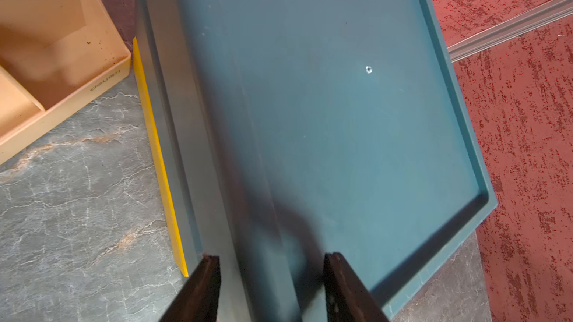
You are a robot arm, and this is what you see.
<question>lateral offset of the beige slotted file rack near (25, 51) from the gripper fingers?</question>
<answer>Left: 22.6 centimetres.</answer>
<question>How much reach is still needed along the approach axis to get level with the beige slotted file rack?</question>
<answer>About 17.0 centimetres.</answer>
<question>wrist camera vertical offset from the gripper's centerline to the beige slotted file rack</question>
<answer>Up: 4.3 centimetres.</answer>
